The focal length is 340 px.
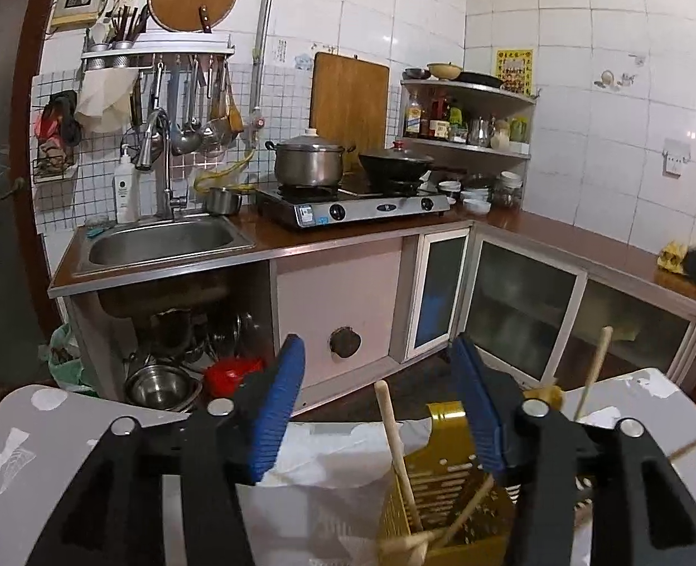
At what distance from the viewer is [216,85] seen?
1086 millimetres

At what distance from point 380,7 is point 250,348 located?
171.0 cm

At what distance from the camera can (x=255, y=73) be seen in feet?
3.831

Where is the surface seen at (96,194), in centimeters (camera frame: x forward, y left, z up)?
(101.0, 95.3, 30.4)

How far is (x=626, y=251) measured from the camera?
3.741 ft

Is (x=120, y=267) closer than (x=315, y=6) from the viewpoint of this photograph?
Yes

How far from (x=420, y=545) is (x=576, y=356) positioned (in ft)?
4.391

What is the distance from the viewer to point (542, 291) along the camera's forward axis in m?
1.212

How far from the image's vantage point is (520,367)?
137.0cm

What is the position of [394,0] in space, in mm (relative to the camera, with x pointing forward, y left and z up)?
(1351, -213, 1476)

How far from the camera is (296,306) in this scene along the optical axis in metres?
1.085

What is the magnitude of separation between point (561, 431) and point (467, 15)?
2448mm

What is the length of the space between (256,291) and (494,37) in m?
1.944

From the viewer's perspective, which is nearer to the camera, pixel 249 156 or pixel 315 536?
pixel 315 536

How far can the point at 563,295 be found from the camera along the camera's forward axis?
1127mm

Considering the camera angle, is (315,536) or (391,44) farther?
(391,44)

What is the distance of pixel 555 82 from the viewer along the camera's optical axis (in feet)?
4.439

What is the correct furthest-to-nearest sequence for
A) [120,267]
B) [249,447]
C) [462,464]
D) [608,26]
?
[608,26] > [120,267] > [462,464] > [249,447]

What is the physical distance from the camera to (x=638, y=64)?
0.940 metres

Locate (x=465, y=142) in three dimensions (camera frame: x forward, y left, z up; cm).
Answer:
(159.3, -60.0, 72.1)

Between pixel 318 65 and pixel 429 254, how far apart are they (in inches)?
37.86

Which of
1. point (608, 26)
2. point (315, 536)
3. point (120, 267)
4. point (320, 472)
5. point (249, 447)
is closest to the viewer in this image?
point (249, 447)

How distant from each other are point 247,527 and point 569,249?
1295mm
